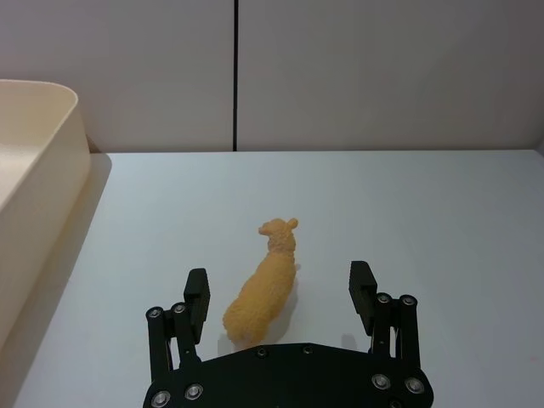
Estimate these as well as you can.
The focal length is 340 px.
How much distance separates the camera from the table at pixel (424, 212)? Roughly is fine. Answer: 36 cm
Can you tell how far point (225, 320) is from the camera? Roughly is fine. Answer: 19 cm
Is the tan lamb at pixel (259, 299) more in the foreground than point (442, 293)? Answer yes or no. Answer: yes
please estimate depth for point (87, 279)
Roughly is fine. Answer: 26 cm
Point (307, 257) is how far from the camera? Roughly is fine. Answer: 30 cm
